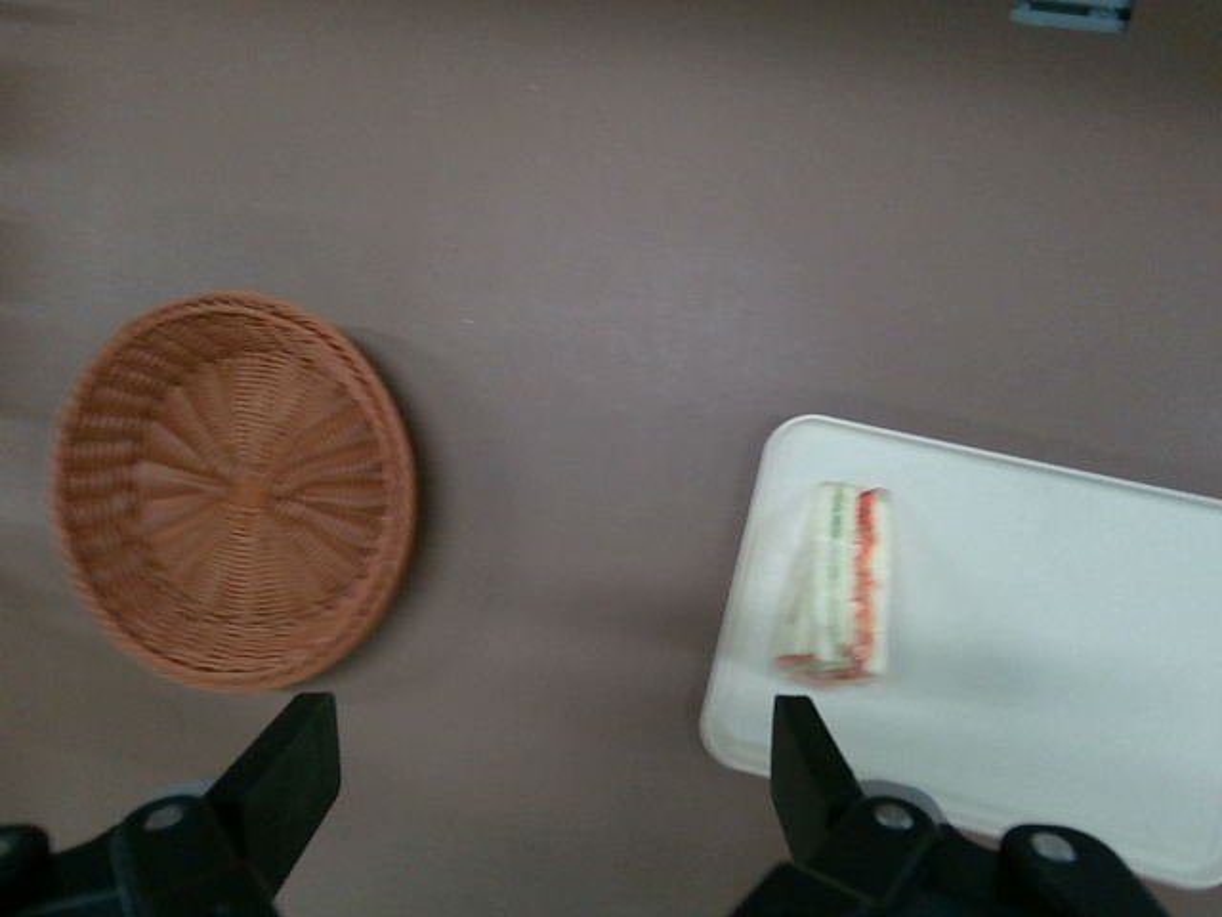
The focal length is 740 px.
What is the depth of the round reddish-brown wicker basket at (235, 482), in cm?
54.0
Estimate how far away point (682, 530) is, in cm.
55.1
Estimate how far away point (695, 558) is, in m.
0.550
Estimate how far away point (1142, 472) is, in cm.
51.0
